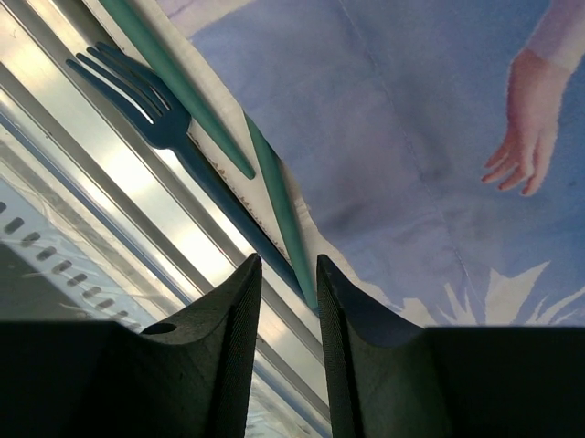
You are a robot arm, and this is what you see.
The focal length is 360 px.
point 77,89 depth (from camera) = 14.7 centimetres.
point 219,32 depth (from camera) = 12.6 centimetres.
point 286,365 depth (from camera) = 22.6 centimetres.
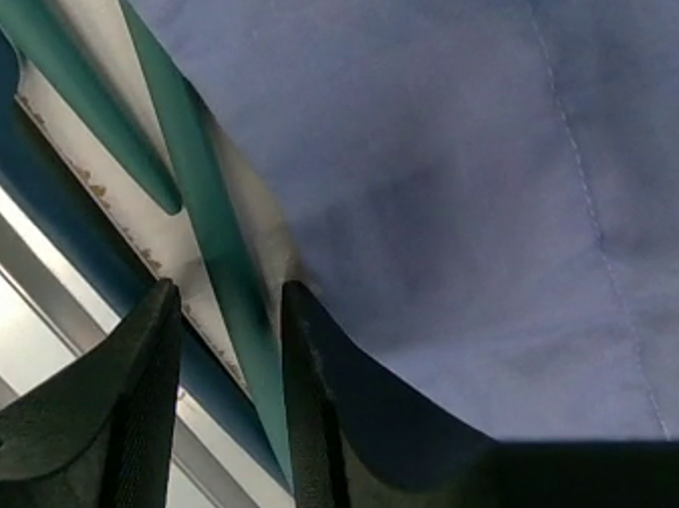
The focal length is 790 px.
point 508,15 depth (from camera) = 11.2 centimetres.
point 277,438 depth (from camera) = 17.3 centimetres.
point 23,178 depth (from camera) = 12.9 centimetres.
